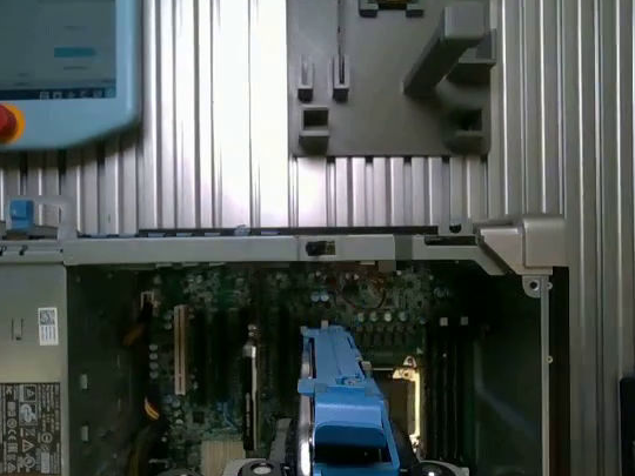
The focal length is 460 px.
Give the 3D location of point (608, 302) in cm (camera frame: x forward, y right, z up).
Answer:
(49.3, 30.6, -6.8)

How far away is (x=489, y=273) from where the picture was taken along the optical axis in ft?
1.085

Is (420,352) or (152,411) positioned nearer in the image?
(152,411)

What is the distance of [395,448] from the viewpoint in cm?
10.6

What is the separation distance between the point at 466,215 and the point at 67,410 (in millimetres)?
401

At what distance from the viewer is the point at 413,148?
1.584 feet

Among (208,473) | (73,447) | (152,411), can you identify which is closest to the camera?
(73,447)

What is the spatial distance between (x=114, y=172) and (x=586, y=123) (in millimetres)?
494

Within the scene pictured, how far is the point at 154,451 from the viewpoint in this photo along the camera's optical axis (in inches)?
17.47

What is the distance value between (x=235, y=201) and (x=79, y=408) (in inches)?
9.41

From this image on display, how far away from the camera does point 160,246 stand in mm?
304

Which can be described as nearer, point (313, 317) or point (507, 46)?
point (313, 317)

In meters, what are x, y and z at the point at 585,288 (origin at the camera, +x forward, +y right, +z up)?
(0.493, 0.281, -0.053)

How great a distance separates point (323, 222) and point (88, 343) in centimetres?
24.8

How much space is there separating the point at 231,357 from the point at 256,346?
7.9 cm

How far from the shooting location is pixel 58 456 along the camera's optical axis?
0.301m

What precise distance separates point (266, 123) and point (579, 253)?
35.4 cm

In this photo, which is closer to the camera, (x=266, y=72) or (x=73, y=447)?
(x=73, y=447)

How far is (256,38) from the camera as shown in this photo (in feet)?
1.591

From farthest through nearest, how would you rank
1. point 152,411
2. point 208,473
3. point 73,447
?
1. point 208,473
2. point 152,411
3. point 73,447

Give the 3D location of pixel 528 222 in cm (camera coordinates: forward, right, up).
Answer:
(32.0, 14.3, 1.0)

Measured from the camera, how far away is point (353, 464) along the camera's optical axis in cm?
9.9

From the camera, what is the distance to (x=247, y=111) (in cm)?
48.1
